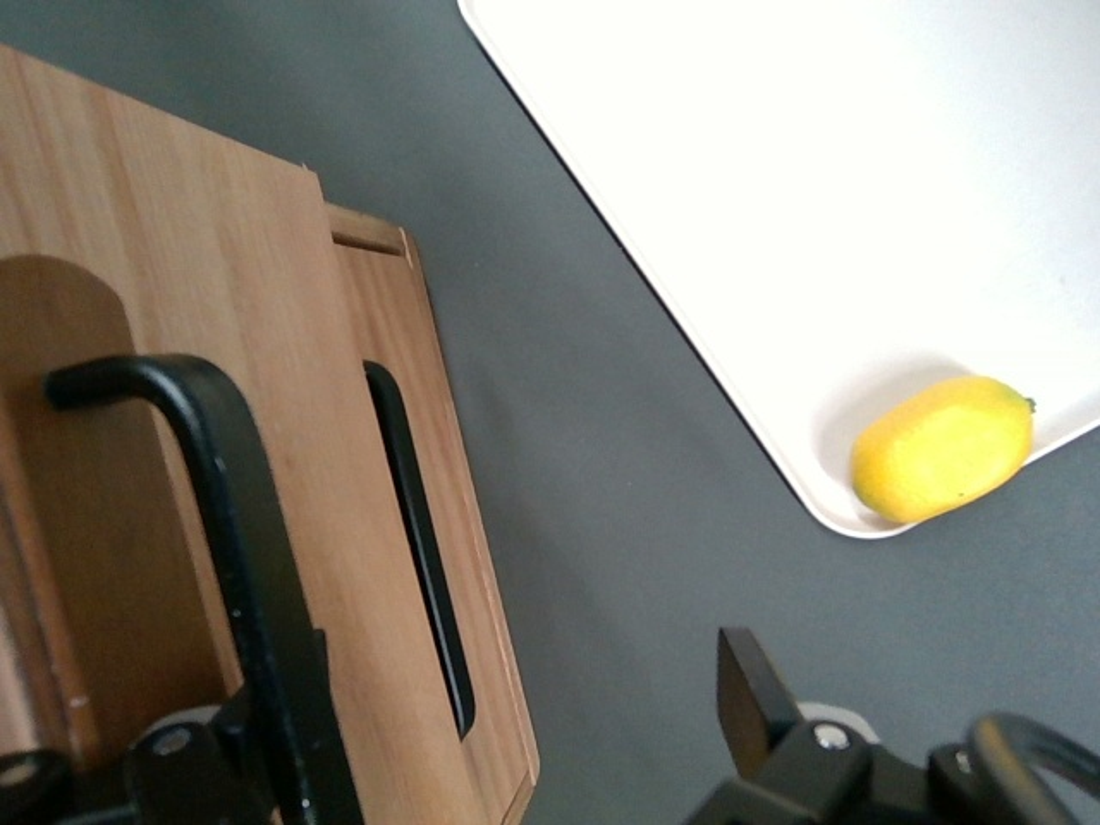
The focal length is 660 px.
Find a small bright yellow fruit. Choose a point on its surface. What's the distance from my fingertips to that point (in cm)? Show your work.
Where the fingertips would meet: pixel (516, 640), depth ~ 15.5 cm
Small bright yellow fruit: pixel (953, 442), depth ~ 28.7 cm
Forward = object depth - fingertip depth = 28.7 - 15.5 = 13.2 cm
Right of the fingertips ~ 18.2 cm
Down from the fingertips ~ -4.0 cm
Straight-line distance = sqrt(forward**2 + right**2 + down**2) = sqrt(13.2**2 + 18.2**2 + (-4.0)**2) = 22.8 cm
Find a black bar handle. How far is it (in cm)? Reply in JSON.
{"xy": [203, 408], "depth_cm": 10.5}
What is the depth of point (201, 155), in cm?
17.8
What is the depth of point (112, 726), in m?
0.116
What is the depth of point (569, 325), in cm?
37.3
